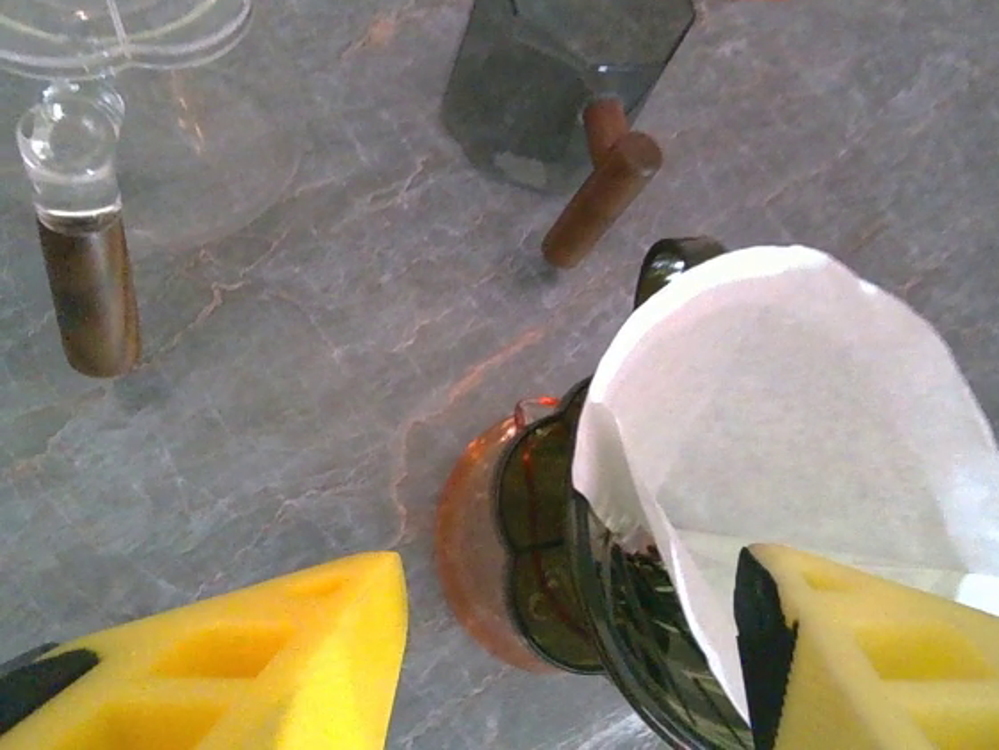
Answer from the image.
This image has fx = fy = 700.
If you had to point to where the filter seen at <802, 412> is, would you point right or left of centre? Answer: right
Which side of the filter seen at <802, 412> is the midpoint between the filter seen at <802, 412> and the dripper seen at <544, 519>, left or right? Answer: left
